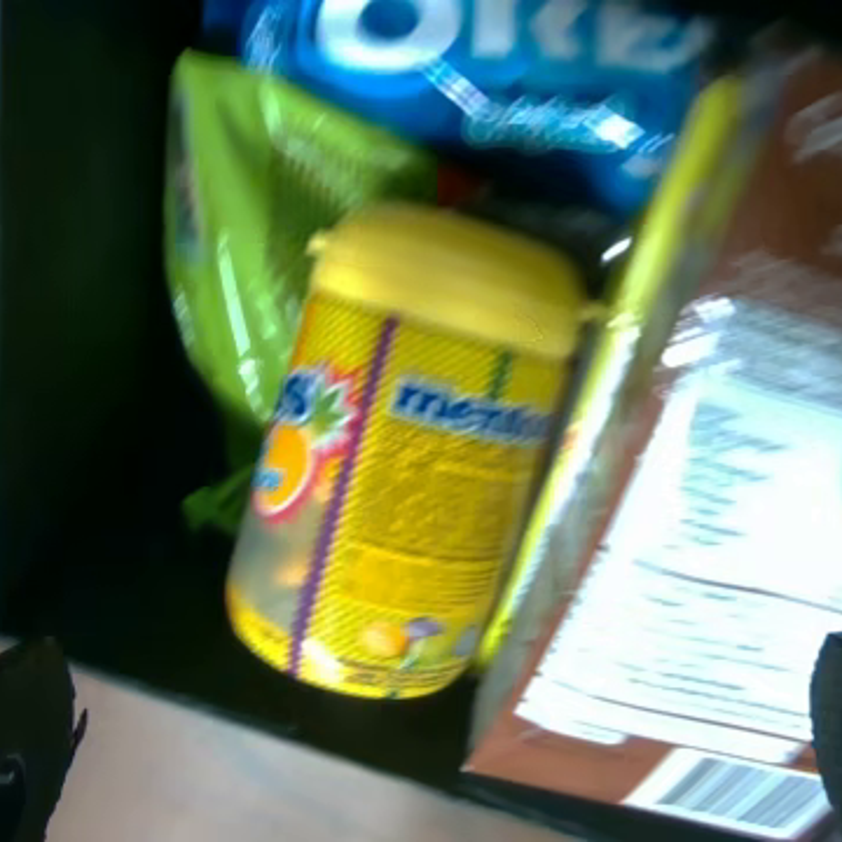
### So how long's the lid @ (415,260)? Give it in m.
0.051 meters.

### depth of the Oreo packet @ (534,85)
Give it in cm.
14.4 centimeters.

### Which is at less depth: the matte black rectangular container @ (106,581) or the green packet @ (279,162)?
The green packet.

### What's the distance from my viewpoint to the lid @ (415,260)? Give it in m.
0.135 meters.

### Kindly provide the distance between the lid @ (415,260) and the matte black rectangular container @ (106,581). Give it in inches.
4.8 inches.

